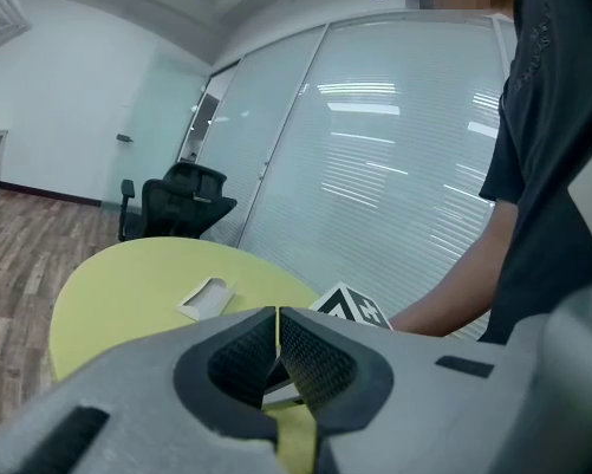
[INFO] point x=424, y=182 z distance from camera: 0.578 meters
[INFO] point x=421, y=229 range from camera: 0.584 meters
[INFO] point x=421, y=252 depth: 0.580 meters
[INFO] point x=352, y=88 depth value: 0.733 meters
